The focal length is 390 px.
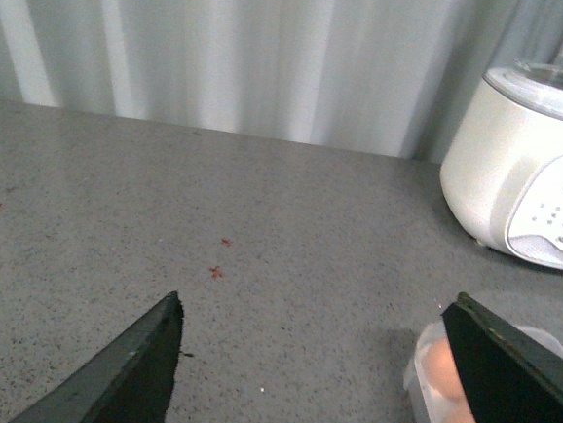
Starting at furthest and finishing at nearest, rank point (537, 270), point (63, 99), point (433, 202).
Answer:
point (63, 99) → point (433, 202) → point (537, 270)

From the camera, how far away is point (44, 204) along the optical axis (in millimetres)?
428

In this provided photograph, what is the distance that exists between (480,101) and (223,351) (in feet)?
1.29

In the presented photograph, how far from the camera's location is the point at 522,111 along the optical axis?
0.38 metres

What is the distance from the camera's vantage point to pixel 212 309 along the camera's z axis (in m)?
0.33

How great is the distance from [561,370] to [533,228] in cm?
38.3

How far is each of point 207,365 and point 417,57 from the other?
1.701 ft

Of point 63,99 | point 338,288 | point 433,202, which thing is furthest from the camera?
point 63,99

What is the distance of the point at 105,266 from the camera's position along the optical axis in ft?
1.17

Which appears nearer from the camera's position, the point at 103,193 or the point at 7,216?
the point at 7,216

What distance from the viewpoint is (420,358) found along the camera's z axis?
0.865 ft

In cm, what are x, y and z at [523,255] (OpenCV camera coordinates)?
(25.9, 4.8, 41.3)

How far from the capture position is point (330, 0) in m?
0.55

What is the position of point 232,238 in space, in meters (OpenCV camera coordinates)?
(-0.053, 0.029, 0.418)

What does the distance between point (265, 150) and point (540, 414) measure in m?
0.59

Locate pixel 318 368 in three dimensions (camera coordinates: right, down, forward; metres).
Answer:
(0.028, 0.119, 0.290)

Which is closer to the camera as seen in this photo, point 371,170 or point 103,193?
point 103,193

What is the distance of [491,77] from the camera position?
45.7 cm

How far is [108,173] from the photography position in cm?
50.4

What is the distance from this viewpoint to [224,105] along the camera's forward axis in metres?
0.64

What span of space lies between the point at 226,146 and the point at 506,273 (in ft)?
1.41

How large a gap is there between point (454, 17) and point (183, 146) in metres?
0.43

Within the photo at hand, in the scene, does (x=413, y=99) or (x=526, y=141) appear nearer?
(x=526, y=141)
